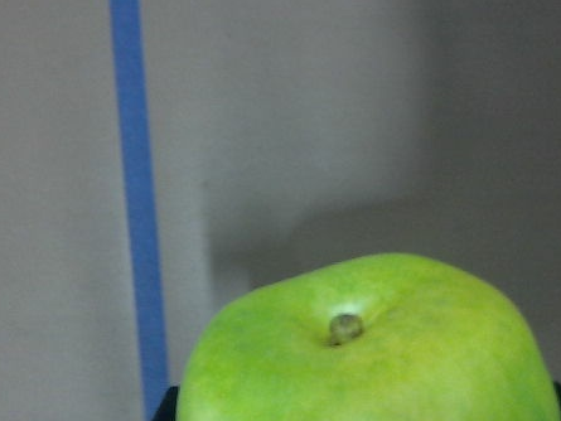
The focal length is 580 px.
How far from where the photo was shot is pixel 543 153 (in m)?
0.182

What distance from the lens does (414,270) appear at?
125 millimetres

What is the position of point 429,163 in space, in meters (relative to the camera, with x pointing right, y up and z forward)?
(0.048, 0.015, 0.187)

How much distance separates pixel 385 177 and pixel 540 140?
0.166 feet

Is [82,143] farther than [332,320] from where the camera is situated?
Yes

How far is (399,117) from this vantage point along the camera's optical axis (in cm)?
18.6

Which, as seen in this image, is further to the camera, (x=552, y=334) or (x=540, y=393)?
(x=552, y=334)

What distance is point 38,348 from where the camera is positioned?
0.698ft

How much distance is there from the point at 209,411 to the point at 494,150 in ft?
0.412

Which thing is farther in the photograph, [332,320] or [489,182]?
[489,182]

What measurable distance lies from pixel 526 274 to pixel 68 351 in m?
0.159

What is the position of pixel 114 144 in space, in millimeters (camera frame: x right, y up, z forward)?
(-56, 22, 199)

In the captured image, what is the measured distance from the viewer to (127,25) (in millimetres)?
193

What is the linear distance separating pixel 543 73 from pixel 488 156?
31mm

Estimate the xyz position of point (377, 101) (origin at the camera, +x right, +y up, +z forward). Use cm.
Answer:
(3.1, 3.5, 18.7)

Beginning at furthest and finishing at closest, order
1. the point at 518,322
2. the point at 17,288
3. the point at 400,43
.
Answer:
the point at 17,288
the point at 400,43
the point at 518,322

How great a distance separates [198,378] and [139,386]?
10.8cm

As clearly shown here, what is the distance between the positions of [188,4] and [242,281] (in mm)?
93

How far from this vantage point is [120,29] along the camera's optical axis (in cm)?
19.3

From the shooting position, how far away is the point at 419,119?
0.186 meters

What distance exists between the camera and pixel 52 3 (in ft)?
0.640

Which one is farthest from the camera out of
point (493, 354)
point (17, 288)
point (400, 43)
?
point (17, 288)

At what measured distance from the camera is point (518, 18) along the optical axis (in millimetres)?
178
